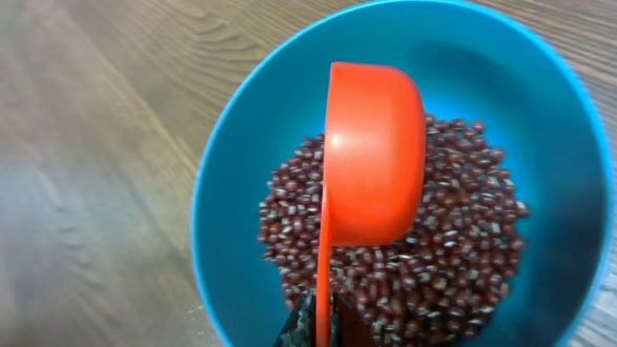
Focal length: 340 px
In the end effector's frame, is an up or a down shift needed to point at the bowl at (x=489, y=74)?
Up
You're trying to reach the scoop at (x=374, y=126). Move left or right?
Right
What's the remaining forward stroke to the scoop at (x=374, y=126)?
0.021 m
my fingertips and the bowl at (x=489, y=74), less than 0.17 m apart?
Yes
